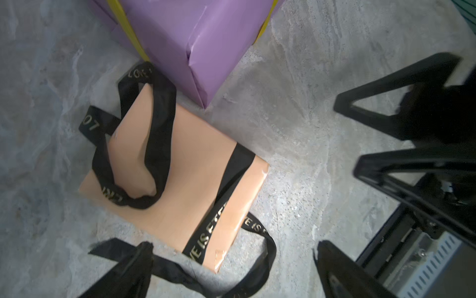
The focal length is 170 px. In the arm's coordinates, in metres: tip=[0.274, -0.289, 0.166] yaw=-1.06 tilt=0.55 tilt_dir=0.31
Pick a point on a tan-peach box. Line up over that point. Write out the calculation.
Tan-peach box: pixel (180, 186)
Going straight down, the gripper lands at: (225, 207)
Offset right in the image: about -0.049 m
Offset up in the image: about 0.022 m
Image right, in the arm's axes = (cos(yaw), sin(yaw)) = (cos(-1.06), sin(-1.06)) = (0.489, -0.872)
Image up, in the arm's axes = (-sin(yaw), cos(yaw)) = (0.872, 0.489)
Move = offset right * image right + offset up * image up = -0.049 * (0.489, -0.872) + 0.022 * (0.872, 0.489) = (-0.005, 0.053) m
Goal = tip + move = (0.274, -0.289) + (-0.005, 0.053) = (0.269, -0.236) m
Distance to move = sqrt((-0.005)^2 + 0.053^2) = 0.053 m
Lined up already (within 0.02 m)? 0.053 >= 0.02, so no
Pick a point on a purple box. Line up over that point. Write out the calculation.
Purple box: pixel (193, 38)
Going straight down, the gripper lands at: (225, 207)
Offset right in the image: about -0.027 m
Offset up in the image: about 0.130 m
Image right, in the arm's axes = (cos(yaw), sin(yaw)) = (cos(-1.06), sin(-1.06)) = (0.489, -0.872)
Image up, in the arm's axes = (-sin(yaw), cos(yaw)) = (0.872, 0.489)
Move = offset right * image right + offset up * image up = -0.027 * (0.489, -0.872) + 0.130 * (0.872, 0.489) = (0.100, 0.087) m
Goal = tip + move = (0.274, -0.289) + (0.100, 0.087) = (0.374, -0.202) m
Distance to move = sqrt(0.100^2 + 0.087^2) = 0.133 m
Lined up already (within 0.02 m)? 0.133 >= 0.02, so no
